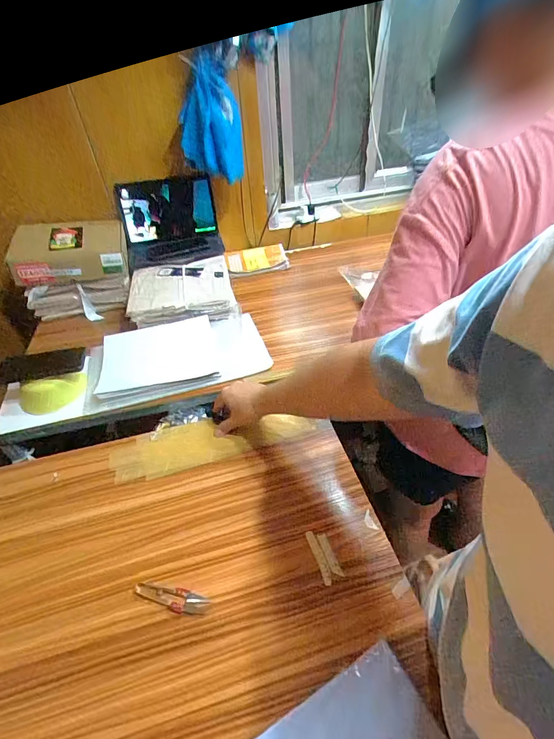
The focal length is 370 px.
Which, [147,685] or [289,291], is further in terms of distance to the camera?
[289,291]

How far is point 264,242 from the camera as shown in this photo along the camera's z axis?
1.236 metres

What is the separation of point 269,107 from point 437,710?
1.191 meters

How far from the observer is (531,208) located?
0.431 metres

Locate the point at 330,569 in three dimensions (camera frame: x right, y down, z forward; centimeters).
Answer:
(7.5, 27.8, 51.6)

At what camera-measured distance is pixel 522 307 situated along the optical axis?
22.1 centimetres

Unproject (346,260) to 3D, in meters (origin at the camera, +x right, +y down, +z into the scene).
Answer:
(0.218, -0.345, 1.169)

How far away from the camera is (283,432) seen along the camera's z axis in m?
0.692

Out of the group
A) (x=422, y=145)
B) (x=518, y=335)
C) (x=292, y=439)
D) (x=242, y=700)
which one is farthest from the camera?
(x=422, y=145)

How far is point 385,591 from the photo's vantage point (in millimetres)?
492

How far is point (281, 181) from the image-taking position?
1.152 meters

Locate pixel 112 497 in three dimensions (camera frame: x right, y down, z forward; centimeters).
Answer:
(-27.3, 21.3, 61.6)

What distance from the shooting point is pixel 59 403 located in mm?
753

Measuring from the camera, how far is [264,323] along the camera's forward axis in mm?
951

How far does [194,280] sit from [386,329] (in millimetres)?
599

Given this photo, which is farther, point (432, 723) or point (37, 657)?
point (37, 657)

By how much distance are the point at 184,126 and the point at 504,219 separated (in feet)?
2.571

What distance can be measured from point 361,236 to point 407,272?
2.828 ft

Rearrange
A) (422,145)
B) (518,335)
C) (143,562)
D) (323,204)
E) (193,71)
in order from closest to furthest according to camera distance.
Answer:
(518,335) → (143,562) → (193,71) → (323,204) → (422,145)

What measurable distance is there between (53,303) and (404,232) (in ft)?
2.891

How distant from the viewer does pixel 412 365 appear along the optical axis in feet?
1.052

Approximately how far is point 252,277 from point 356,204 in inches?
19.23

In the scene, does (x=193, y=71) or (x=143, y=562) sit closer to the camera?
(x=143, y=562)
